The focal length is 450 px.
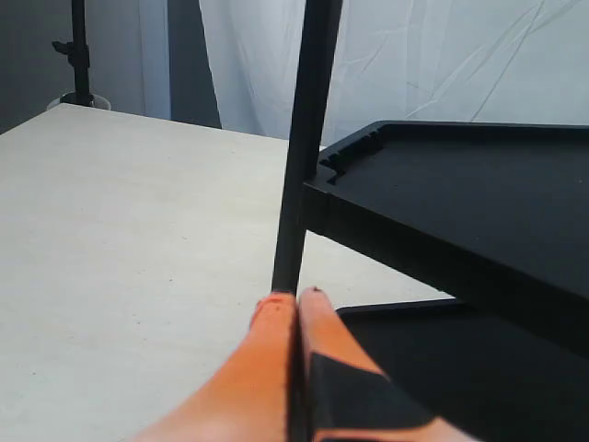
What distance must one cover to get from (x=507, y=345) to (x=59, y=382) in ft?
1.106

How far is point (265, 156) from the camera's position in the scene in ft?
2.136

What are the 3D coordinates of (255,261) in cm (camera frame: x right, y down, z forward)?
(-3.6, 5.9, 44.1)

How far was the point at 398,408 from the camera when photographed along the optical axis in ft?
0.219

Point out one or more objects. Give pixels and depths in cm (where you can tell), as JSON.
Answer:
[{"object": "dark stand", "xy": [77, 51], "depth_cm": 74.7}, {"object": "rack post", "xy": [304, 147]}]

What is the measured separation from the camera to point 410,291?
1.412 ft

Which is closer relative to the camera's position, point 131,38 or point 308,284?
point 308,284

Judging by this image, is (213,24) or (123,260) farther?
(213,24)

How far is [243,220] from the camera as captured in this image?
0.498m

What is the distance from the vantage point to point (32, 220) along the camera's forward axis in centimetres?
45.4

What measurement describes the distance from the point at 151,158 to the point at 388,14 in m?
0.388

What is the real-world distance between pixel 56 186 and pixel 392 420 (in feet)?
1.744

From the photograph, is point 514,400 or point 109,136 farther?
point 109,136

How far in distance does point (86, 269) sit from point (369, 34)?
497 mm

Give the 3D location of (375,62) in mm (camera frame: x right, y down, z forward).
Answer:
(125, -207, 681)

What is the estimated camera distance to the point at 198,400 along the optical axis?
68 millimetres

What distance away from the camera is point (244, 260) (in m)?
0.438

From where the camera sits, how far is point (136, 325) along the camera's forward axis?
13.93 inches
